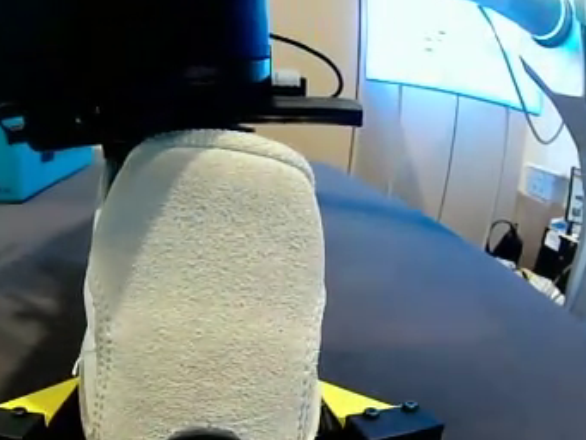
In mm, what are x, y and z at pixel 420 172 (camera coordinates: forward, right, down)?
(2466, 916, -336)

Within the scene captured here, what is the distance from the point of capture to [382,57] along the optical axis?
1.938m

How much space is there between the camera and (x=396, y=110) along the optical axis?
220.5 cm

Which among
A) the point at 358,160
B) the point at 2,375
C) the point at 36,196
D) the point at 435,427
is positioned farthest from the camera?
the point at 358,160

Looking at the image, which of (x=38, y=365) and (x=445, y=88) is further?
(x=445, y=88)

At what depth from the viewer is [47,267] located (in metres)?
0.244

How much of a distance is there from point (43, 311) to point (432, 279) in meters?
0.339

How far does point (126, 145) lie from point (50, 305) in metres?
0.153

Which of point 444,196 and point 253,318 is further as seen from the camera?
point 444,196

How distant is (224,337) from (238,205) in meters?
0.029

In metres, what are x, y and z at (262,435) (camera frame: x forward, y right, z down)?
(0.072, -0.005, 0.048)

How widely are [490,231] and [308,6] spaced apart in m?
2.023

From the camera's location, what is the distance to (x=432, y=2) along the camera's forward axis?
1709 mm

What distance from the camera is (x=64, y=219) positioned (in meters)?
0.356

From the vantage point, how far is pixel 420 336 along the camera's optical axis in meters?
0.240

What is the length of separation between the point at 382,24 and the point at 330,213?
184.0 centimetres

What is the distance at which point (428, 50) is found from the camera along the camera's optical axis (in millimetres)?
1786

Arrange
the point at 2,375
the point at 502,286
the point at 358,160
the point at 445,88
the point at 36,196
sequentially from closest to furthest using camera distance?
the point at 2,375, the point at 502,286, the point at 36,196, the point at 445,88, the point at 358,160

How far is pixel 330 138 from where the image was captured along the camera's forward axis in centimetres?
229.4

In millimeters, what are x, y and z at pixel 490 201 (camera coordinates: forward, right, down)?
(2508, 1544, -159)

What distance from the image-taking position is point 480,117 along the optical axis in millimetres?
2346

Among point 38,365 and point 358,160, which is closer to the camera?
point 38,365

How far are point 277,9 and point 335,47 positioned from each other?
0.434 m
